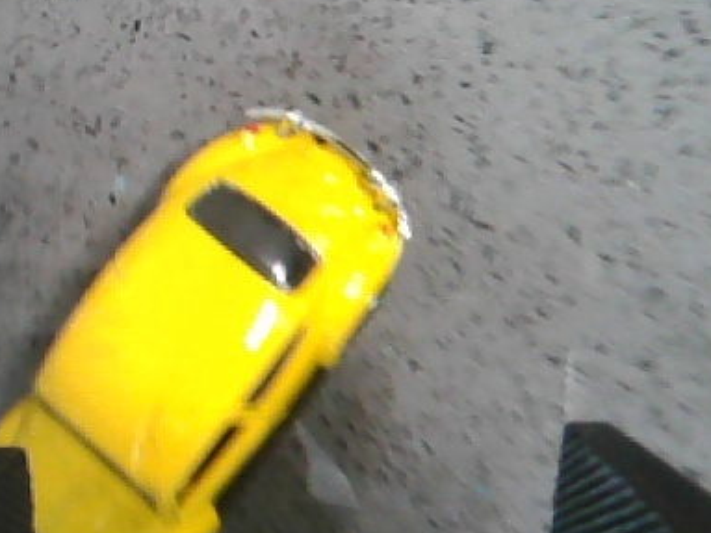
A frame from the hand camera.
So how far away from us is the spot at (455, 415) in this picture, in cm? Estimated at 19.3 cm.
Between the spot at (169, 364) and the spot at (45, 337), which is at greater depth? The spot at (45, 337), it's more distant.
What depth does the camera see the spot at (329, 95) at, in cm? Approximately 19.8 cm.
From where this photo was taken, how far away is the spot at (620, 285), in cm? The depth is 18.7 cm.
